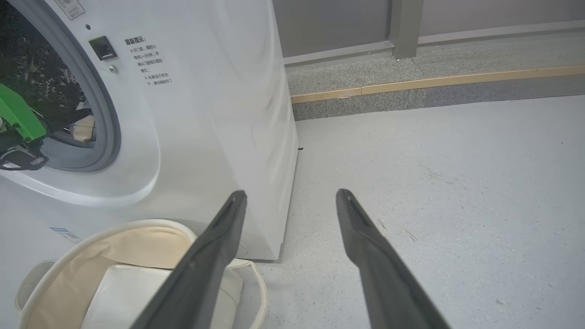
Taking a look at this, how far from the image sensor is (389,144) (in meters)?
0.759

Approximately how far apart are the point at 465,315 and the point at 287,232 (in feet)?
1.258

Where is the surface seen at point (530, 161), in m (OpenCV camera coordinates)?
(0.670, 0.000, 0.600)

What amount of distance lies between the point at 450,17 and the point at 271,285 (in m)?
1.192

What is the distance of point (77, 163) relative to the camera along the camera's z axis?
386mm

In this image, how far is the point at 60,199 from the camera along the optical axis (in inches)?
16.83

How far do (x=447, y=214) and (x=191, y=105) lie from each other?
23.57 inches

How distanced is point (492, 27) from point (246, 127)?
1.187 m

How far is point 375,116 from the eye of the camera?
0.893 m

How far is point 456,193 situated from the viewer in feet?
1.889

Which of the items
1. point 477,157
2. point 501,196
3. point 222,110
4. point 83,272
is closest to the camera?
point 222,110

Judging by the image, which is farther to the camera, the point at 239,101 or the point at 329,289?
the point at 329,289

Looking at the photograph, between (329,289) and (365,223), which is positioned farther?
(329,289)

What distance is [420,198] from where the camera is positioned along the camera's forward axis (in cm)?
58.3

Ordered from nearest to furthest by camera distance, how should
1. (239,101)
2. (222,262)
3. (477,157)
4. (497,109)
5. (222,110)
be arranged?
(222,262) < (222,110) < (239,101) < (477,157) < (497,109)

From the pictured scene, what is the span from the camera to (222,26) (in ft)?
0.947

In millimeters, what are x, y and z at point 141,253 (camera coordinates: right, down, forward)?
(-295, 181, 436)

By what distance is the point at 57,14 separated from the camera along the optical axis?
213 millimetres

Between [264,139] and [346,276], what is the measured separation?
333mm

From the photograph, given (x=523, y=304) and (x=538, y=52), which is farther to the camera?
(x=538, y=52)

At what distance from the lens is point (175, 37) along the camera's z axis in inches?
8.13

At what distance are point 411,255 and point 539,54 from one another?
3.202 feet

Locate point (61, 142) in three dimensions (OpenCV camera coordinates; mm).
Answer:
(-428, -35, 404)
